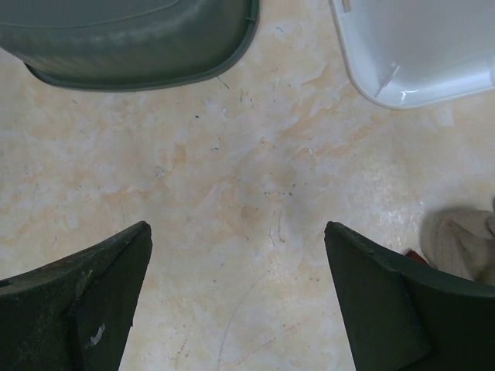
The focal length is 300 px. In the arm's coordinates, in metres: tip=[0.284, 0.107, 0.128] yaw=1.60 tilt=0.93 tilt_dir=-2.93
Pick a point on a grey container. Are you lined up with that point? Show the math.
Grey container: at (112, 45)
Where the gripper would land if lowered straight down: (273, 216)
Error right in the picture: about -0.117 m
Error up in the picture: about 0.133 m
Picture right, in the arm's axes = (cos(yaw), sin(yaw)) = (cos(1.60), sin(1.60)) = (-0.029, 1.000)
Picture up, in the arm's axes = (-sin(yaw), cos(yaw)) = (-1.000, -0.029)
Move = error right * picture right + error up * picture up = -0.117 * (-0.029, 1.000) + 0.133 * (-1.000, -0.029) = (-0.130, -0.121) m
New position = tip + move = (0.284, 0.107) + (-0.130, -0.121) = (0.154, -0.014) m
Length of the move = sqrt((-0.130)^2 + (-0.121)^2) = 0.178 m
Lined up (within 0.02 m)? 0.178 >= 0.02, so no
